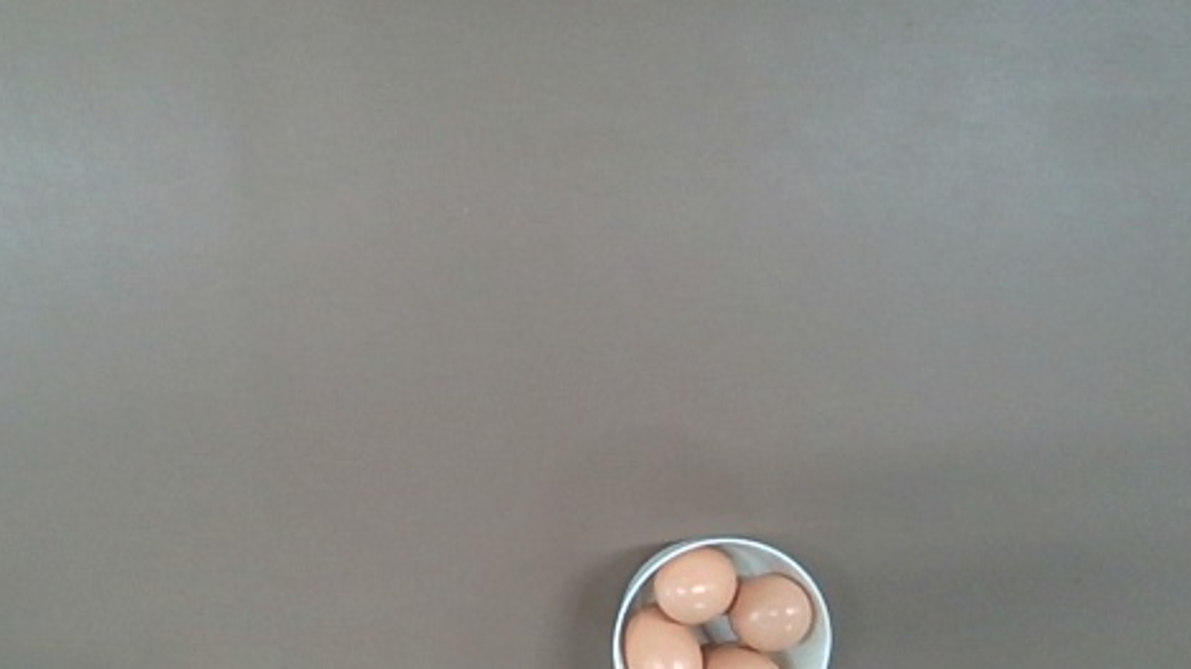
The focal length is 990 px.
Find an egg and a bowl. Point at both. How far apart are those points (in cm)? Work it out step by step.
Egg: at (660, 649), depth ≈ 52.4 cm
Bowl: at (807, 657), depth ≈ 53.0 cm
Gap in the image plane ≈ 8.1 cm
Depth gap = 53.0 - 52.4 = 0.6 cm
Distance = √(gap in the image plane² + depth gap²) = √(8.1² + 0.6²) = 8.1 cm
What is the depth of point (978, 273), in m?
0.553
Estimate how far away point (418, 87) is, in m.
0.532
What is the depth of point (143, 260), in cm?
53.9
